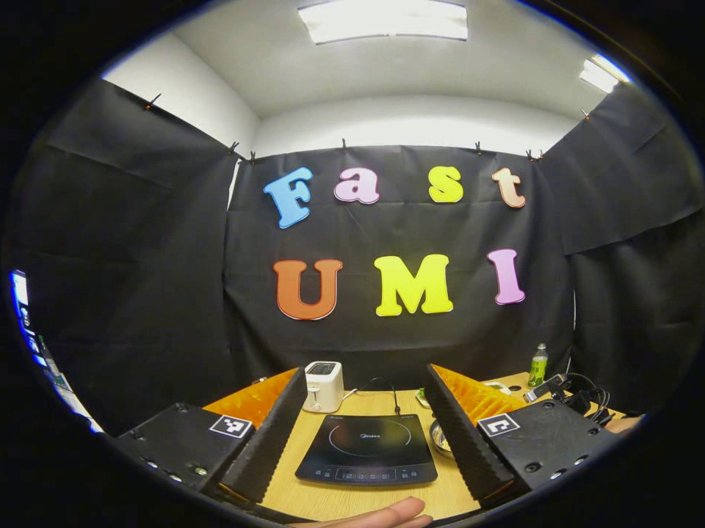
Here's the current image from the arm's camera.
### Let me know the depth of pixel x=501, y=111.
Its depth is about 1.310 meters.

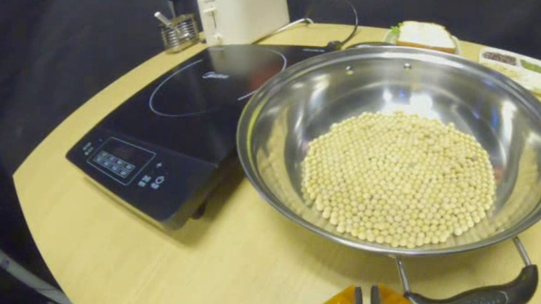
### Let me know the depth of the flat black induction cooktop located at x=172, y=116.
Its depth is about 0.332 meters.

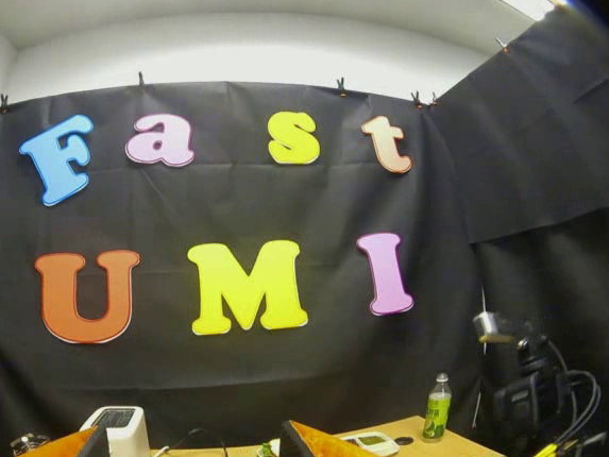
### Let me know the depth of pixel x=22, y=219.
Its depth is about 0.761 meters.

